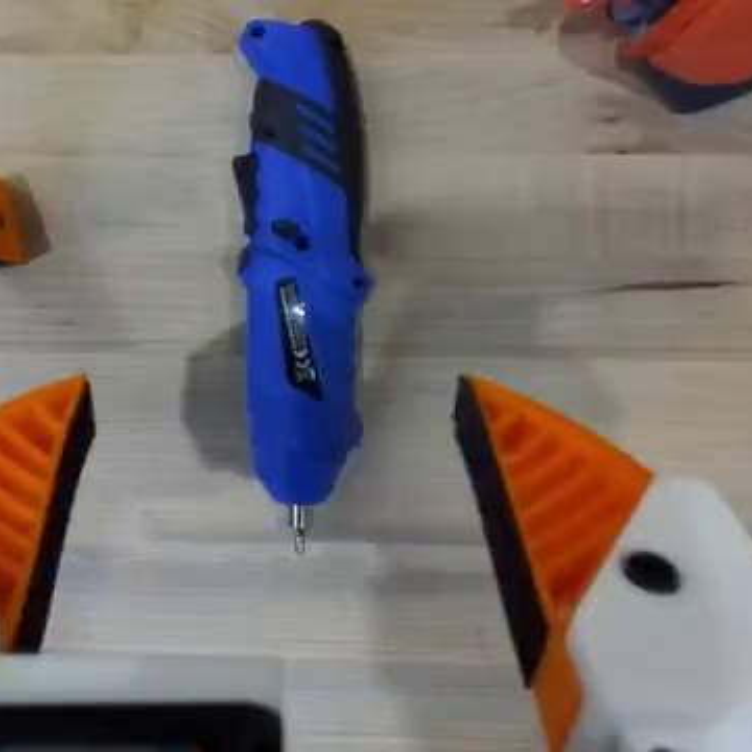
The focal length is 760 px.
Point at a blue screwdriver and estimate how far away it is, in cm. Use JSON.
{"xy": [301, 249], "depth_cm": 31.2}
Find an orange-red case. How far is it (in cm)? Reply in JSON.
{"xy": [734, 49], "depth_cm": 28.5}
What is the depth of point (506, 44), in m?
0.337
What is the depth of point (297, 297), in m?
0.311
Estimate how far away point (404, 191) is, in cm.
34.5
